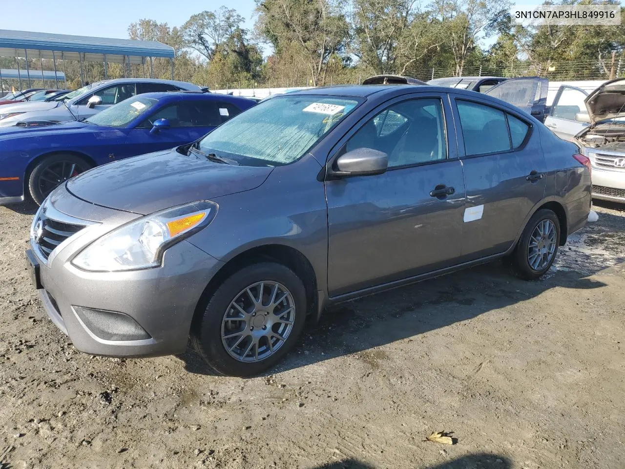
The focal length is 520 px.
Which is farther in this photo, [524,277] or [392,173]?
[524,277]

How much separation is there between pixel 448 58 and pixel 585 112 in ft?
119

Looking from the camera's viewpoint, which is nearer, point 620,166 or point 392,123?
point 392,123

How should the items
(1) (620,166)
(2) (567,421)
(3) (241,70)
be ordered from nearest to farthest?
(2) (567,421) < (1) (620,166) < (3) (241,70)

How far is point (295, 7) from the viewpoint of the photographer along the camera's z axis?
49.8 m

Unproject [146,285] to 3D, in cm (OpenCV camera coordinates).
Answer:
(-80, 24, 249)

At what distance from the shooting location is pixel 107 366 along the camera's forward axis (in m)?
3.04

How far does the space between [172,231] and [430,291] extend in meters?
2.52

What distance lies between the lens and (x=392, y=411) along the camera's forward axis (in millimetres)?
2703

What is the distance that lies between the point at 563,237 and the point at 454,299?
1397 mm

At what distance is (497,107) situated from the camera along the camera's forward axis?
4230mm

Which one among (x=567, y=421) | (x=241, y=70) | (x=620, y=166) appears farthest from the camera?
(x=241, y=70)

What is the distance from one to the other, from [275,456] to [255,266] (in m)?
0.95

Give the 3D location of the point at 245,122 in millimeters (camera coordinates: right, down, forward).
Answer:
(-514, -857, 3947)

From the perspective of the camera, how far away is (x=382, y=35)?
43281 mm

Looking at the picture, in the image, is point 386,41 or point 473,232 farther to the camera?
point 386,41

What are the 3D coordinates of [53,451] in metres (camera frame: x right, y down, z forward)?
(-1.16, 0.97, 2.31)

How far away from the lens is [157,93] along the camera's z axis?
736cm

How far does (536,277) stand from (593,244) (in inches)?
71.3

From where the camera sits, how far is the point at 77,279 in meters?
2.54

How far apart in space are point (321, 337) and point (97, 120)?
530 centimetres

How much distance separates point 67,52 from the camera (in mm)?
23578

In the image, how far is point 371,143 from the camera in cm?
338
